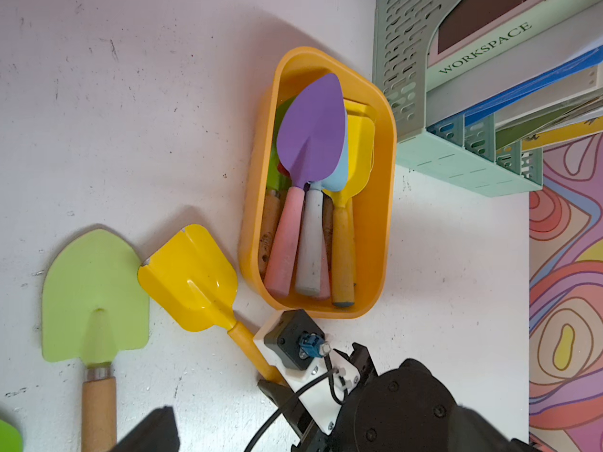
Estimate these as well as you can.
Operator: To grab the yellow shovel at (x=192, y=282), do I steer left or right?
Robot: Left
Operator: What's the lateral misalignment of the storage box at (x=381, y=213) relative to the jaws (inches)?
Robot: Right 3.2 inches
Operator: What advance is still needed to bring the fingertips level with the yellow shovel at (x=192, y=282) (inches)?
Robot: 7.3 inches
Operator: Robot, how far forward along the gripper's axis is the storage box at (x=381, y=213) from your fingertips (inches)?
Robot: 11.3 inches
